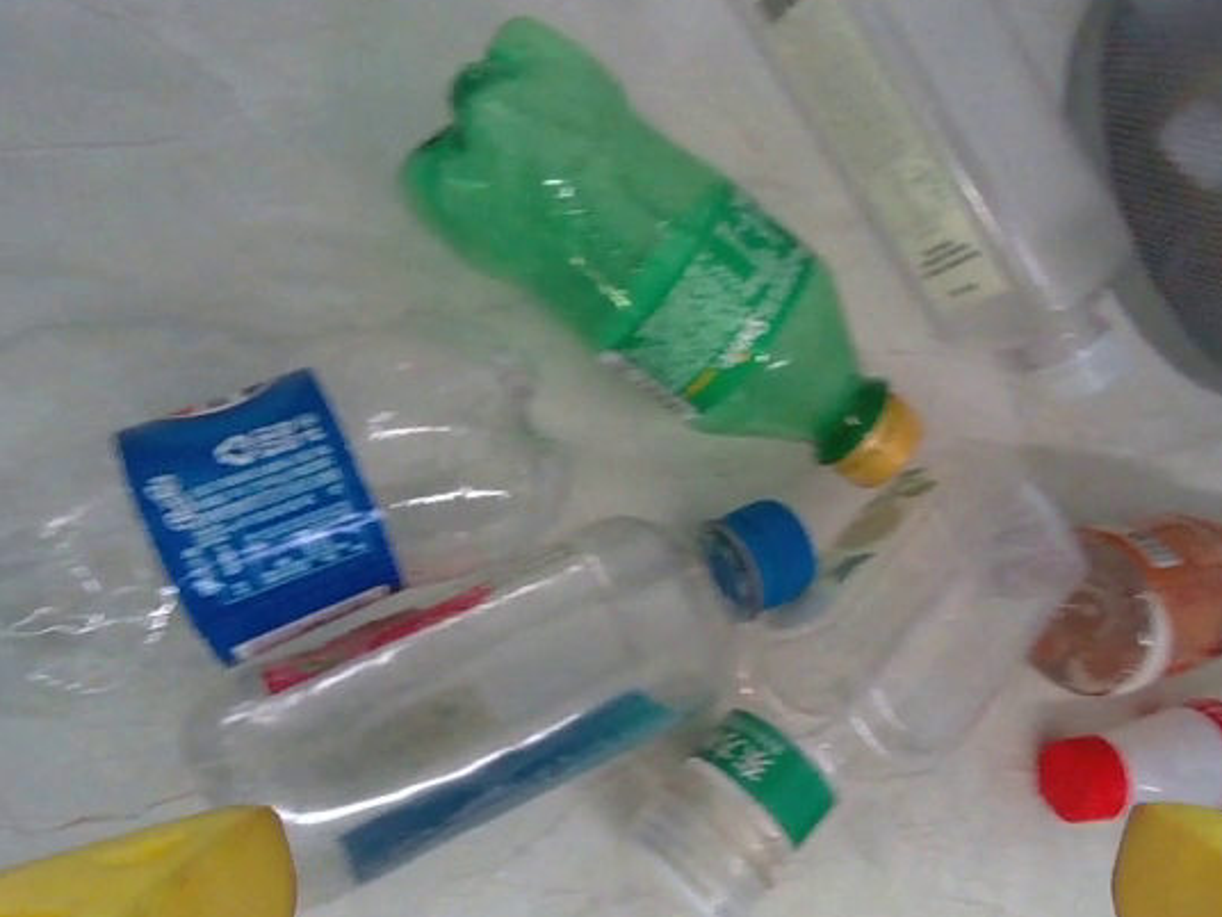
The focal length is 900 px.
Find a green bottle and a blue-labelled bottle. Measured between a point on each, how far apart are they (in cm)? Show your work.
Green bottle: pixel (655, 277), depth: about 22.4 cm
Blue-labelled bottle: pixel (254, 514), depth: about 17.7 cm
Gap in the image plane: about 9.8 cm
Depth gap = 22.4 - 17.7 = 4.7 cm
Distance = sqrt(gap in the image plane^2 + depth gap^2) = sqrt(9.8^2 + 4.7^2) = 10.9 cm
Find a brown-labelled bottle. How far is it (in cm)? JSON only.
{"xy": [1143, 605], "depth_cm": 28.2}
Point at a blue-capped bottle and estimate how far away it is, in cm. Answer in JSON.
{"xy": [493, 710], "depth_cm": 20.4}
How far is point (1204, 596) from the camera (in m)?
0.29
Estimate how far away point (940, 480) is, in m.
0.28
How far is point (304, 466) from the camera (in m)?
0.18
